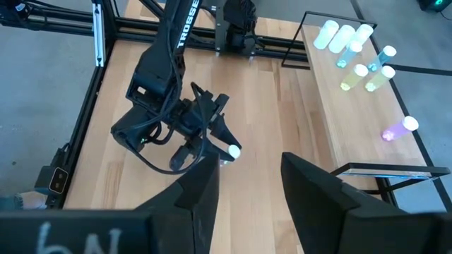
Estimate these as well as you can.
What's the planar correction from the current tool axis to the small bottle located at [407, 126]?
Move 32.6 centimeters right and 9.3 centimeters down.
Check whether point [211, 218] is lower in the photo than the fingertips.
Yes.
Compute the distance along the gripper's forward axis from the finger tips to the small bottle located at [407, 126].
29.0 centimeters or so.
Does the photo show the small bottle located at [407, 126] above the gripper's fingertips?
Yes.
